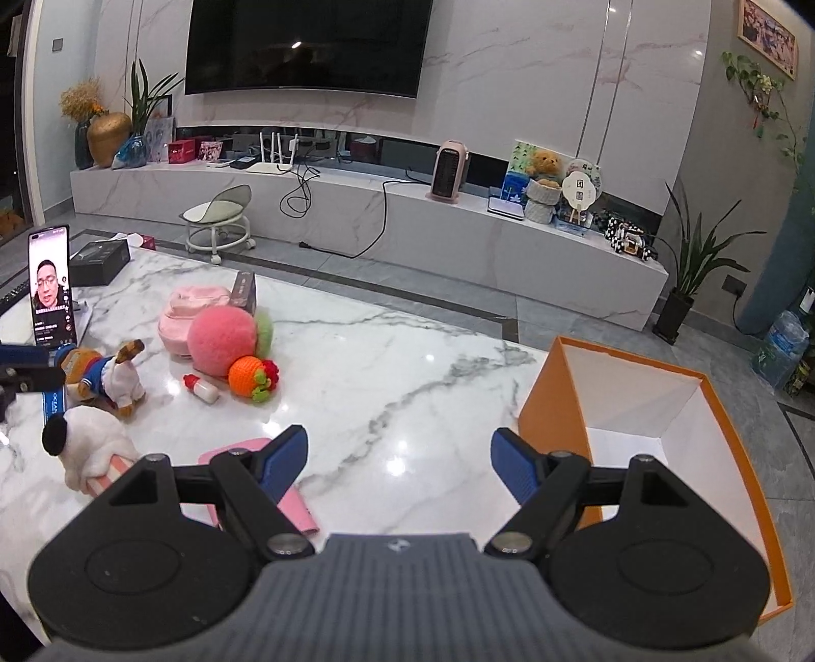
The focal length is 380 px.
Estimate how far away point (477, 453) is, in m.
0.38
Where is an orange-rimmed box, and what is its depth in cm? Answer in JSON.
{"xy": [606, 405], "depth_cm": 39.1}
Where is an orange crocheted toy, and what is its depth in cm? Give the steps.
Pixel: (253, 378)
Endpoints: (245, 397), (259, 359)
Apparent span = √((259 − 245)² + (397 − 359)²) = 40 px
True span ≈ 4.2 cm
Distance = focal length × true span ÷ apparent span = 380 × 4.2 ÷ 40 = 39.9 cm
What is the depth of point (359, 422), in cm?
38.9
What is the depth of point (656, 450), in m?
0.40
